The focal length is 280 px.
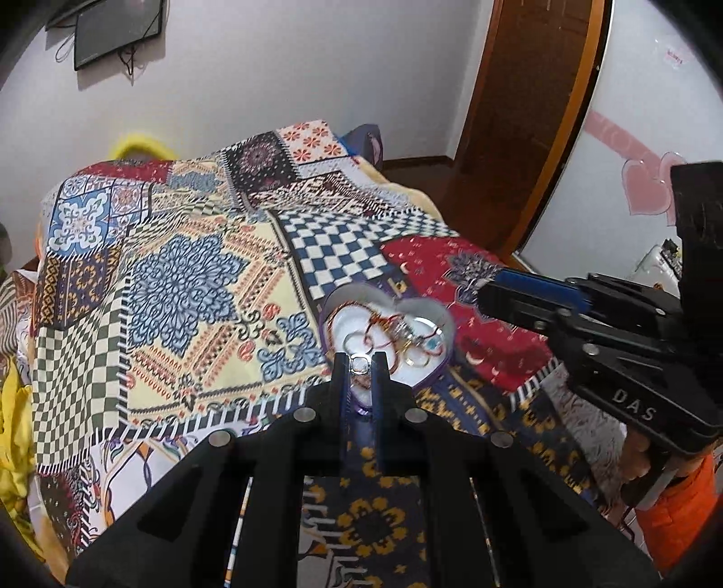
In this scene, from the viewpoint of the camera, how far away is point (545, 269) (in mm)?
1052

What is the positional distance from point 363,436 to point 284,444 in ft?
0.398

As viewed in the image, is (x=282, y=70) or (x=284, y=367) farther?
(x=282, y=70)

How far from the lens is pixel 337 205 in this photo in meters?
0.443

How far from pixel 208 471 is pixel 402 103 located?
72.23 inches

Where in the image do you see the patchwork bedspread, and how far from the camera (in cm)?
(190, 281), 21.7 cm

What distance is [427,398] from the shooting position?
0.189 metres

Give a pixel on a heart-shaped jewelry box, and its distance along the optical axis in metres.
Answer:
[348, 319], 0.204 metres

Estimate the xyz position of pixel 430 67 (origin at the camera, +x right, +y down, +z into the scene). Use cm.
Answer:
(42.4, -139.5, 127.7)

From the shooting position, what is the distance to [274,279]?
0.239 metres

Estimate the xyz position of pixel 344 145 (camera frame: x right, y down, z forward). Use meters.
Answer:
(-0.044, -0.350, 0.604)

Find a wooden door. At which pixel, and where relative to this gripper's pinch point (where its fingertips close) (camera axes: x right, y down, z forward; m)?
(520, 113), offset (0.995, -1.154, 1.143)

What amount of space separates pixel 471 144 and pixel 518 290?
6.740ft

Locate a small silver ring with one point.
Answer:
(359, 364)

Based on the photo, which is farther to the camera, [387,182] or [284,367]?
[387,182]

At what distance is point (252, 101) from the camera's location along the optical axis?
3.205ft

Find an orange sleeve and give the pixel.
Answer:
(678, 511)

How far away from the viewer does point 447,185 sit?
1776mm

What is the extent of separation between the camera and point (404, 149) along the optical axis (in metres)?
1.711

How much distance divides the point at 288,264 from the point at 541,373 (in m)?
0.247

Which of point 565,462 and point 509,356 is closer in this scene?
point 565,462

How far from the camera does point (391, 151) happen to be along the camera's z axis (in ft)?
5.476
